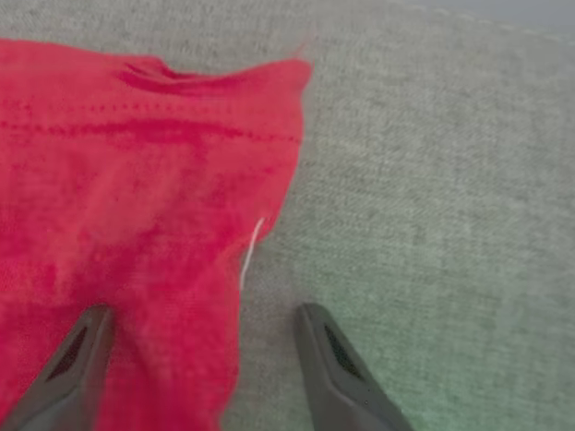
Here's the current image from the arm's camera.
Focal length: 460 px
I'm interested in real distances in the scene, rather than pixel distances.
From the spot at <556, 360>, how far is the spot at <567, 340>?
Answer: 0.006 meters
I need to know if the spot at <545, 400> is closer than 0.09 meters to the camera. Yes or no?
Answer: No
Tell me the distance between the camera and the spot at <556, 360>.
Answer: 0.120 meters
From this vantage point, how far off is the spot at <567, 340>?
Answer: 0.121 meters
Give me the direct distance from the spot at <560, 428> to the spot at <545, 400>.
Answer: 0.007 meters
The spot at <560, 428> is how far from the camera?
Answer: 0.115 meters
